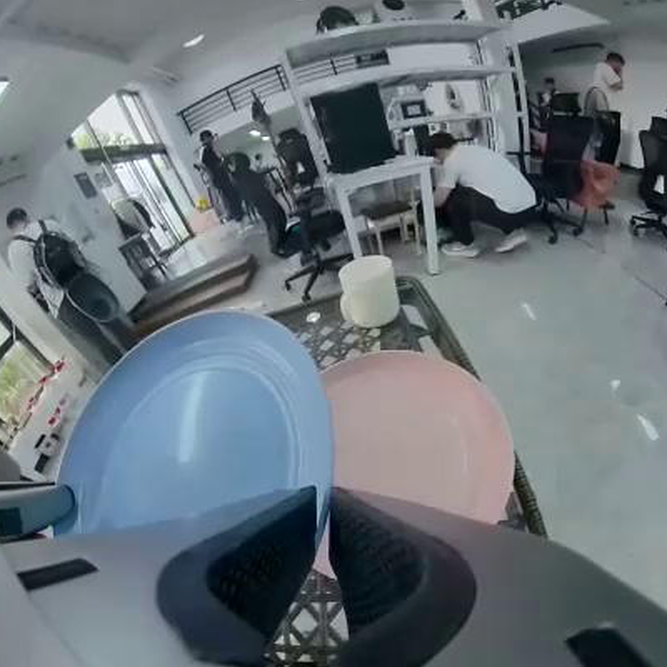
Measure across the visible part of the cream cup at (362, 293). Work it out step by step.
Physical span ≈ 8.6 cm
Endpoints: (340, 297), (396, 288)
Apparent span = √((396 - 340)² + (297 - 288)²) = 57 px
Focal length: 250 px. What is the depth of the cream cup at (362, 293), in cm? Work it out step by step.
Distance from the camera = focal length × physical span / apparent span = 250 × 8.6 / 57 = 37.7 cm
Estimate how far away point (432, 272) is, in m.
1.596
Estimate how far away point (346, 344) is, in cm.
41.8
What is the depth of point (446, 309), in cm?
133.8
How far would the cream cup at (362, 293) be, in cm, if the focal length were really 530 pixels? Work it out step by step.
Distance from the camera = focal length × physical span / apparent span = 530 × 8.6 / 57 = 80.0 cm
